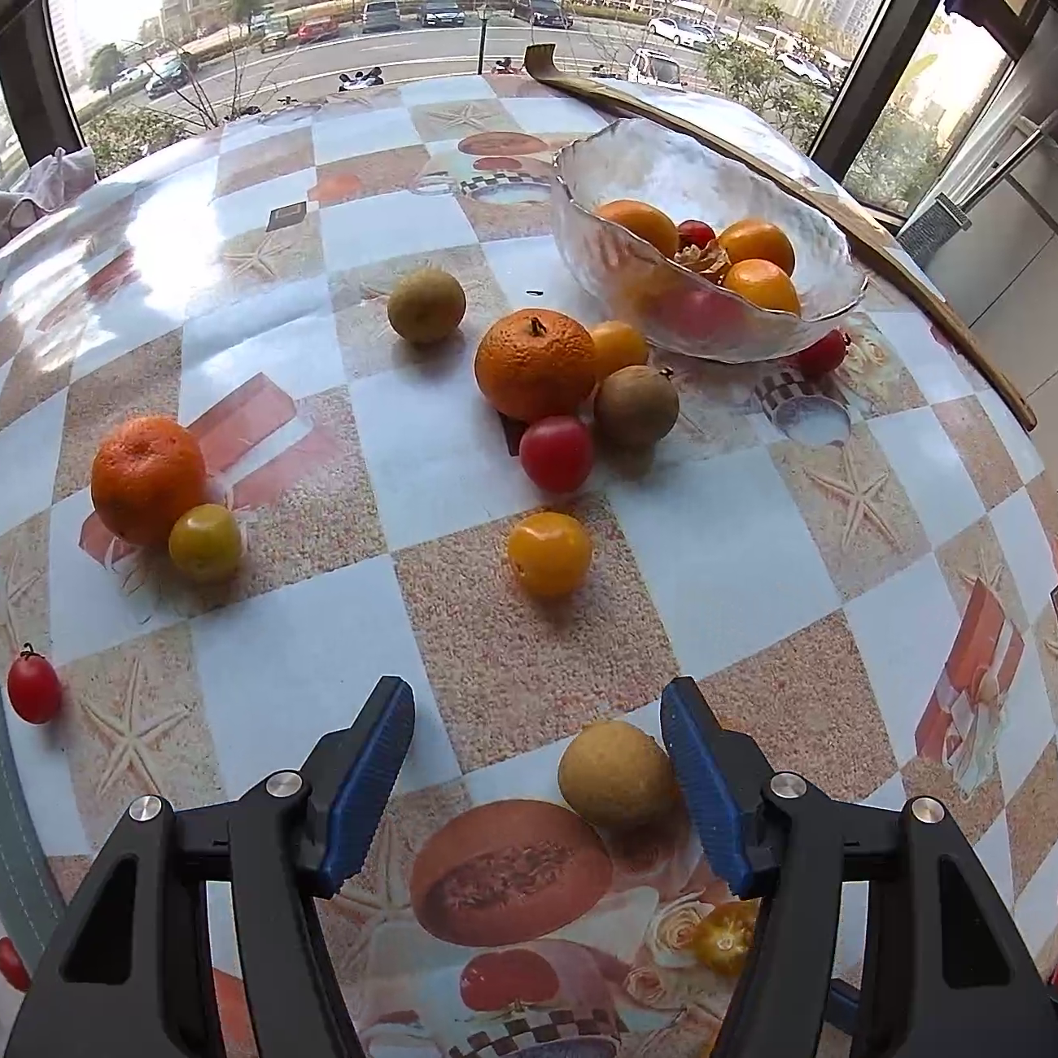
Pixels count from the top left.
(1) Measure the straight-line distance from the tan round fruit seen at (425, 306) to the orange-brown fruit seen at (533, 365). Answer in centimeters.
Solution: 4.7 cm
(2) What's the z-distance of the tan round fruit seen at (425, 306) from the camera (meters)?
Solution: 0.145 m
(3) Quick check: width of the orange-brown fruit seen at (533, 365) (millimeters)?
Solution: 34 mm
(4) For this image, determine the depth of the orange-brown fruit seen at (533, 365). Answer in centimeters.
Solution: 13.1 cm
